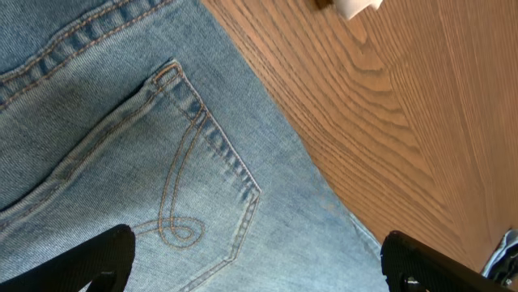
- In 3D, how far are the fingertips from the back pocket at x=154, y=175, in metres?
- That's about 0.095 m.
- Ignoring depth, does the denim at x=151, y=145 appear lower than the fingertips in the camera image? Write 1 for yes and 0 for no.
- 0.
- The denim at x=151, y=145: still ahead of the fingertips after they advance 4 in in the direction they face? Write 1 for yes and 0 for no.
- 0
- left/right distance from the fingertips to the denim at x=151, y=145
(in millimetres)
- 63 mm to the left to line up with the denim at x=151, y=145.
